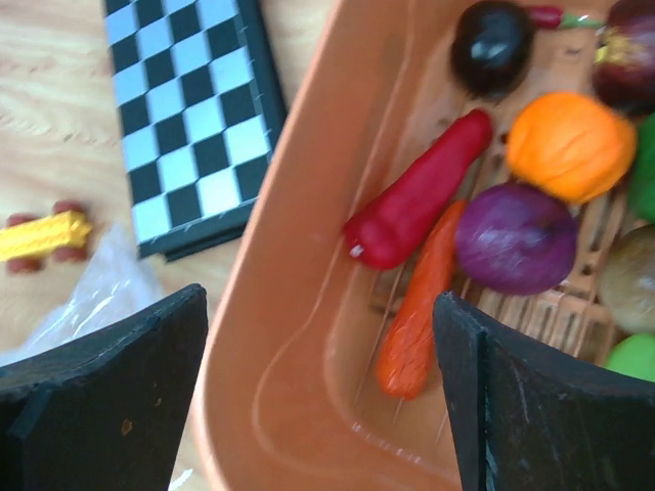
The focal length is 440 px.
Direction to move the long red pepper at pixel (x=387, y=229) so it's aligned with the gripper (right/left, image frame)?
Left.
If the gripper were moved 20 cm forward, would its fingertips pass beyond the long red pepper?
Yes.
